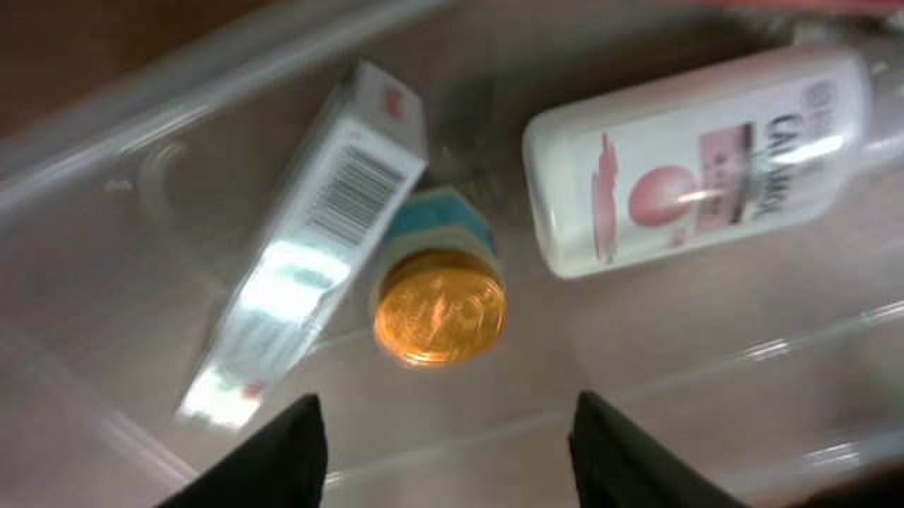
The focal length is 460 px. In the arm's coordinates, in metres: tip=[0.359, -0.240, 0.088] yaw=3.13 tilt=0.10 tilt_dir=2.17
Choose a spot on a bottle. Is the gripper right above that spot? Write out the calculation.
Bottle: at (695, 161)
Going straight down, the gripper lands at: (442, 298)
Error right in the picture ≈ 0.076 m
Error up in the picture ≈ 0.034 m
Picture right, in the arm's axes = (cos(yaw), sin(yaw)) = (cos(3.13), sin(3.13)) = (-1.000, 0.012)
Picture up, in the arm's axes = (-sin(yaw), cos(yaw)) = (-0.012, -1.000)
Move = error right * picture right + error up * picture up = 0.076 * (-1.000, 0.012) + 0.034 * (-0.012, -1.000) = (-0.076, -0.033) m
New position = tip + move = (0.359, -0.240) + (-0.076, -0.033) = (0.283, -0.273) m
Length of the move = sqrt((-0.076)^2 + (-0.033)^2) = 0.083 m
Lined up (within 0.02 m)? 0.083 >= 0.02, so no
